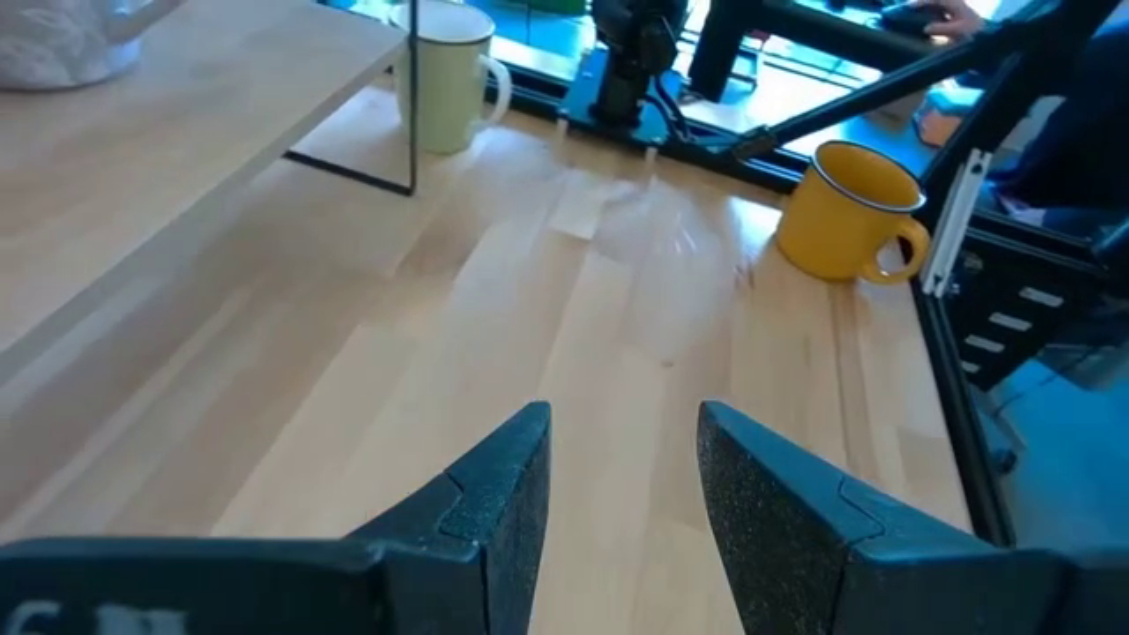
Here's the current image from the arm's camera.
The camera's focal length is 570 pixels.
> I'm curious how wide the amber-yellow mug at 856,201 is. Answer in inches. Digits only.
5.2
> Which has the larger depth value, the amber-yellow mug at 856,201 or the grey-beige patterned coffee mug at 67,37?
amber-yellow mug
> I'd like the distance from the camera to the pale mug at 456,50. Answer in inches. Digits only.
19.9
